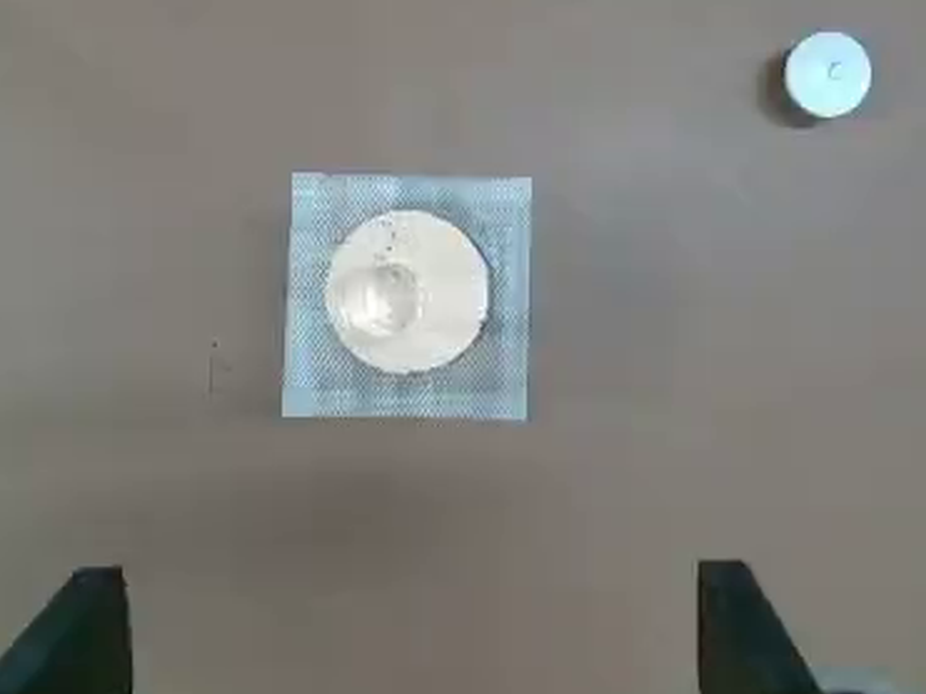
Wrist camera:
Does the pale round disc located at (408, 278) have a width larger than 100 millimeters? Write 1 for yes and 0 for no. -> 0
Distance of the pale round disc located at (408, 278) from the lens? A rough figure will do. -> 49 centimeters.
